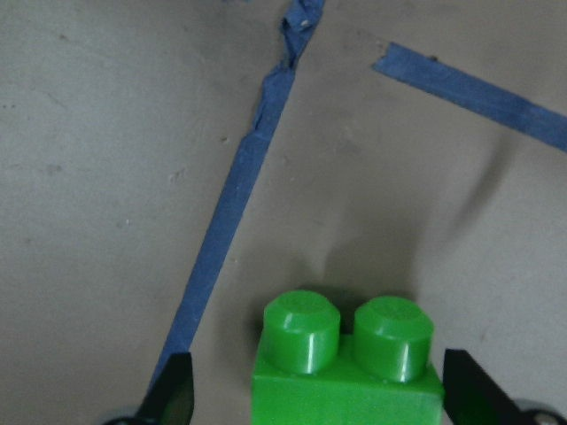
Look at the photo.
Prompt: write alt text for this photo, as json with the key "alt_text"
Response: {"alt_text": "a toy brick with two round studs showing, between dark gripper tips above a speckled surface marked with strips of tape"}

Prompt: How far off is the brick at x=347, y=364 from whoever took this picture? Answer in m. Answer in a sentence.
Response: The camera is 0.140 m from the brick at x=347, y=364.

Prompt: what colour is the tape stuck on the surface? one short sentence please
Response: the tape is blue.

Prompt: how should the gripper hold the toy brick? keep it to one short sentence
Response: grip it by its flat opposite sides, keeping clear of the studs on top.

